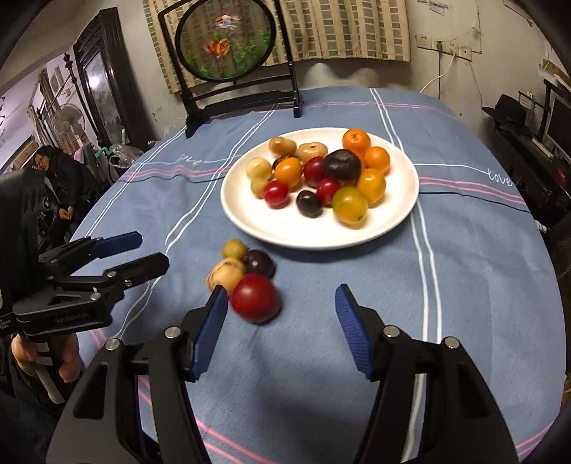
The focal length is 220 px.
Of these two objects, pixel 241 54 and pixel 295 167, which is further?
pixel 241 54

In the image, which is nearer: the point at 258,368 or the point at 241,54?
the point at 258,368

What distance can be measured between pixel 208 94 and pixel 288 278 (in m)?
0.619

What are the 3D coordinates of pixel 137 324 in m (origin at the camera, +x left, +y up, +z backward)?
(0.168, -0.106, -0.197)

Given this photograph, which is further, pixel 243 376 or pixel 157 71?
pixel 157 71

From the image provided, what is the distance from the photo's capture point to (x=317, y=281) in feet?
0.653

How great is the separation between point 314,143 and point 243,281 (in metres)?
0.234

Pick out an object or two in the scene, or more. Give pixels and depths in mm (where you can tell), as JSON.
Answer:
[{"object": "dark fruit", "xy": [260, 262], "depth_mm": 205}, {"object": "tan fruit", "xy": [226, 273], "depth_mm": 192}, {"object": "yellow-green fruit", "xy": [234, 248], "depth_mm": 223}, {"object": "seated person", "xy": [60, 178]}, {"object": "white plate", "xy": [246, 221]}, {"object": "red fruit", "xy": [255, 298], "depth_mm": 166}]

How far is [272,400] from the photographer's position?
0.439ft

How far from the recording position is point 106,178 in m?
1.601

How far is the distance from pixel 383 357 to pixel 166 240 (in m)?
0.293

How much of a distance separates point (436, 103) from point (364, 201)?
562 millimetres

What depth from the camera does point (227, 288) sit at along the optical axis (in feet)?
0.617

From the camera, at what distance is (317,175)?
10.42 inches

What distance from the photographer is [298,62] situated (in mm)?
910

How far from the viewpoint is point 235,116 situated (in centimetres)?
58.5

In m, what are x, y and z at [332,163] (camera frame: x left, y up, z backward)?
(-0.055, 0.078, -0.230)

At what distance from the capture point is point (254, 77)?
990mm
